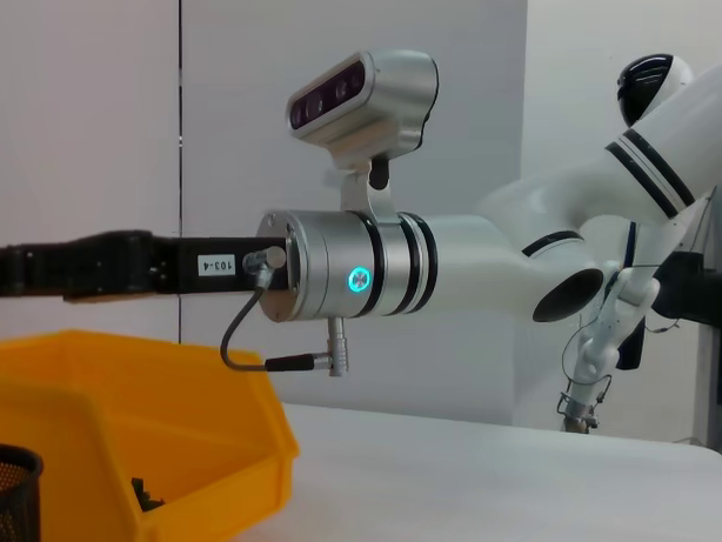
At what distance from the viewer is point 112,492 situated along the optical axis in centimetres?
35.7

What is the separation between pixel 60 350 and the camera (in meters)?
0.545

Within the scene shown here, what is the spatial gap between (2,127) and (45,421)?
30.5 centimetres

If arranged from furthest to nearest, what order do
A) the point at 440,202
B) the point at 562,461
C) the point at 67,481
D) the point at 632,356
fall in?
the point at 632,356
the point at 440,202
the point at 562,461
the point at 67,481

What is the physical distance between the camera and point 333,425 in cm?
74.2

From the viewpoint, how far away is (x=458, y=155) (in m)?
0.777

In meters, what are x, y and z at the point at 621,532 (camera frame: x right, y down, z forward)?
(0.180, 0.181, 0.502)

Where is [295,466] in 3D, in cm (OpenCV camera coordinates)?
(-5.6, 16.8, 61.7)

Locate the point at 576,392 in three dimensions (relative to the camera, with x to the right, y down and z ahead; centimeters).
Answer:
(55.9, 31.5, 187.6)

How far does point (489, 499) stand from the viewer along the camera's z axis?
55.3cm

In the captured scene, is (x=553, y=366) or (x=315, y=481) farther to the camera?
(x=553, y=366)

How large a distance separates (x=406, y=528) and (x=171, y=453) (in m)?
0.172

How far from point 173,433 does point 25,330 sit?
202 mm

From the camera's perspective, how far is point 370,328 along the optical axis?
2.653ft

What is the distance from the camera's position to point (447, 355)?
0.790m

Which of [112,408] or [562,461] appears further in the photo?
[562,461]

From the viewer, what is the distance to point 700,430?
199.2cm

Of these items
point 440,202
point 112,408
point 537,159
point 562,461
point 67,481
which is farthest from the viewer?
point 537,159

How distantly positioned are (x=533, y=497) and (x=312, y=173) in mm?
430

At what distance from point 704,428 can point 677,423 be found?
382 millimetres

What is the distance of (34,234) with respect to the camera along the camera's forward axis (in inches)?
24.56

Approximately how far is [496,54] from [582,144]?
165.1cm

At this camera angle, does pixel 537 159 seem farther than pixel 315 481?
Yes
